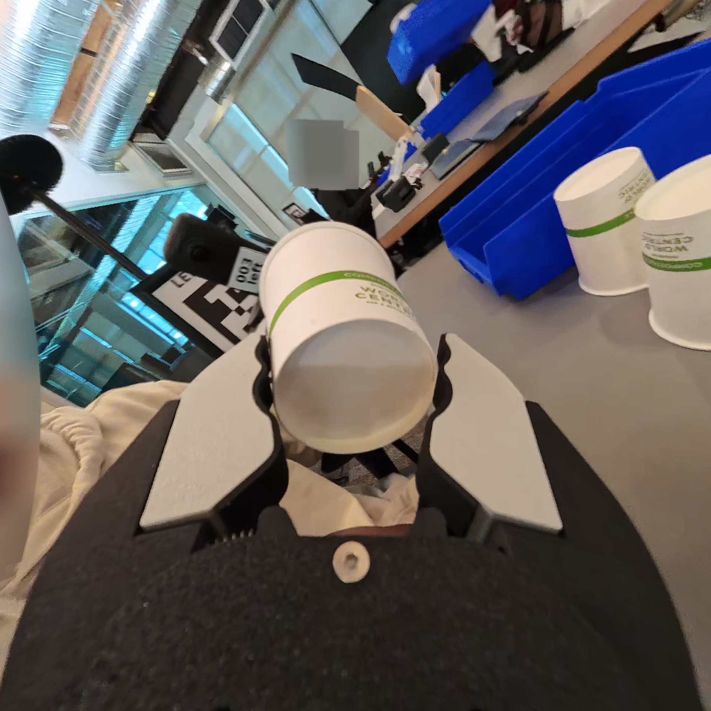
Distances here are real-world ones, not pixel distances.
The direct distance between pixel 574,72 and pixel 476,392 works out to 0.84 meters.
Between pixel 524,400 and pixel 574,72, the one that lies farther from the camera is pixel 574,72.
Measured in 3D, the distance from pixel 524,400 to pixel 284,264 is 0.12 meters.
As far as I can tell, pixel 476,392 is 0.09 meters from the camera.
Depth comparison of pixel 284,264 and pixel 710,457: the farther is pixel 710,457.
